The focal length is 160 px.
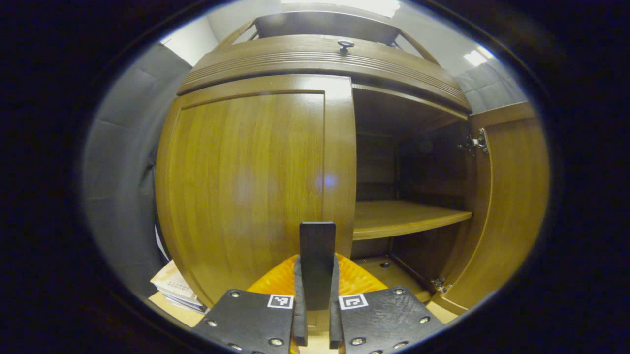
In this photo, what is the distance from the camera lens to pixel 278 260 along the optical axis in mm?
126

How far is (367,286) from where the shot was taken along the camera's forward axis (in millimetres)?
69

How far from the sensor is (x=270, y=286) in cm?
7.2

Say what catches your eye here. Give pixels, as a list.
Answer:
- wooden shoe cabinet (315, 58)
- shelf (403, 216)
